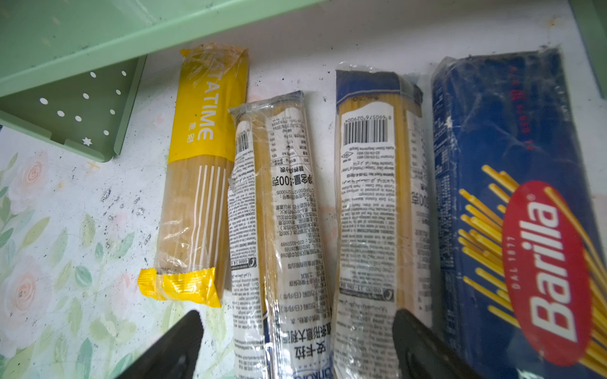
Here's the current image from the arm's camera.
I want to know how far the Barilla box at (512,196) is from the camera. No need to be exact. Write numbers in words.
Answer: twelve centimetres
Using depth, how far is the Barilla box at (512,196) from the yellow bag at (203,165)? No need to be exact. Write numbers in words.
Answer: twenty-three centimetres
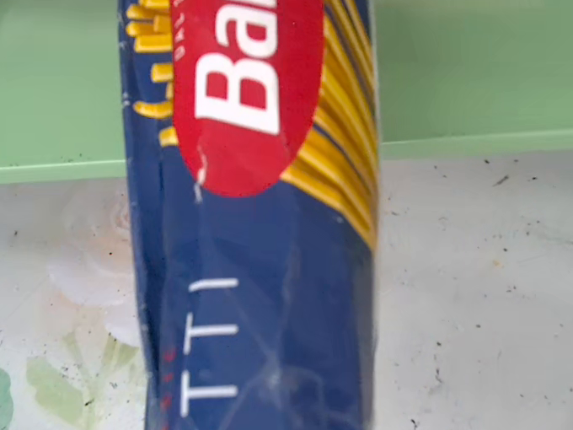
I want to know how far the shelf at (561,8) is from the camera. No need to be exact. Write numbers in words.
Answer: twenty-three centimetres
Using depth, how far is the spot at (155,338) from the shelf at (561,8)? No need to be exact. Write numbers in words.
Answer: twenty-two centimetres
